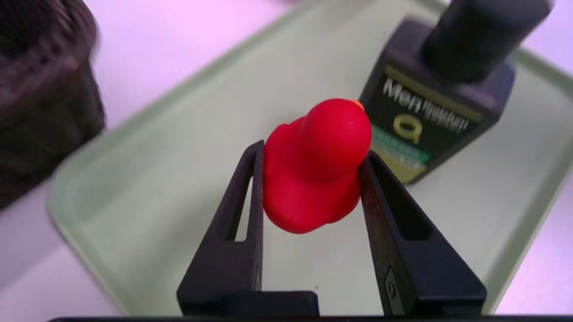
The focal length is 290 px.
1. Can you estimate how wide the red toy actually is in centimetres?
3.5 cm, roughly.
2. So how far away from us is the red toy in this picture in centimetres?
Roughly 9.8 cm from the viewpoint.
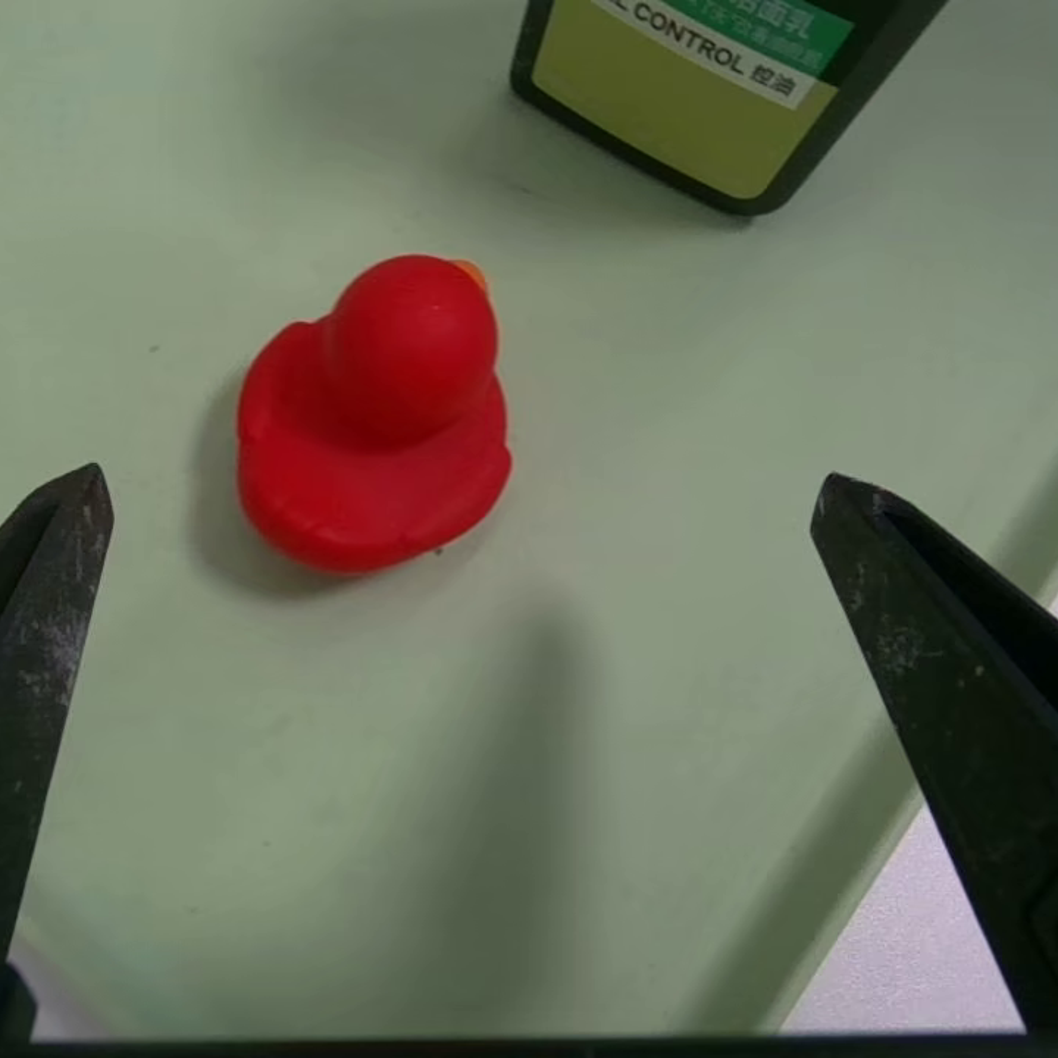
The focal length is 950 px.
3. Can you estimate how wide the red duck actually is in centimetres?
4.3 cm, roughly.
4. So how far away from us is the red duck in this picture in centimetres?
Roughly 14.3 cm from the viewpoint.
